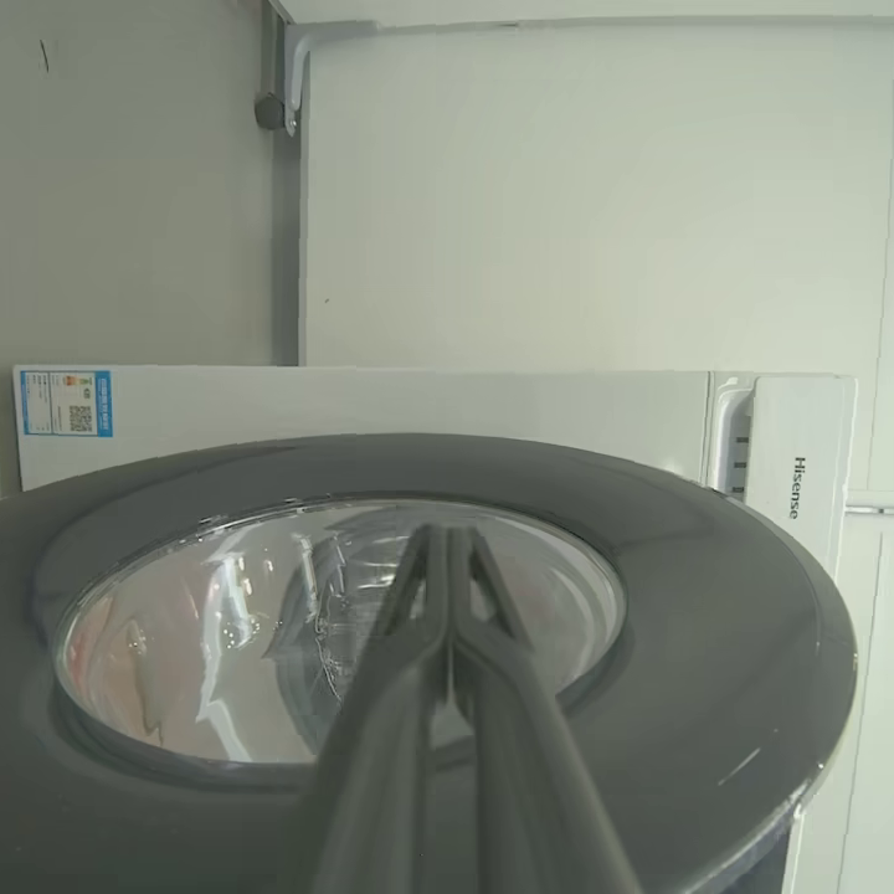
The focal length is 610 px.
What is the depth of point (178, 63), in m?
0.84
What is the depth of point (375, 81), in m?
1.05
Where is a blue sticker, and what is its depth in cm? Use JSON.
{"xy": [66, 400], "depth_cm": 59.6}
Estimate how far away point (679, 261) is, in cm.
99.1
